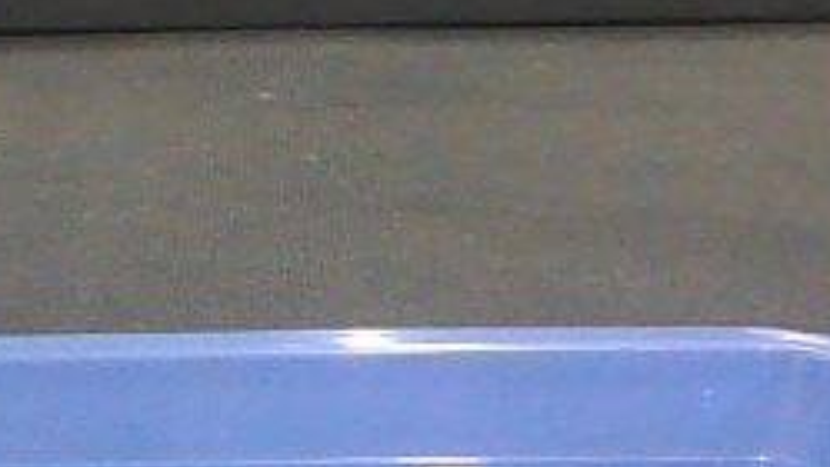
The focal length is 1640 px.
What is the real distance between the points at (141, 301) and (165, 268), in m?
0.034
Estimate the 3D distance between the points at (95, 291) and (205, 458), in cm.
16.1
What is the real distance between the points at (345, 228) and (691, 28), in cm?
43.0
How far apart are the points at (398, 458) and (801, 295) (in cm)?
20.7
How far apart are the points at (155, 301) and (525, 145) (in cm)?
25.1
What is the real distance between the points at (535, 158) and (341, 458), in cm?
33.3
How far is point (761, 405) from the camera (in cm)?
42.9
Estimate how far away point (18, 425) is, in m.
0.433
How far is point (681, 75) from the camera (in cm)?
85.4
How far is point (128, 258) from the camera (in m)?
0.610
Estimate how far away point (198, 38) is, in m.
0.982
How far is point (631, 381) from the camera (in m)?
0.429
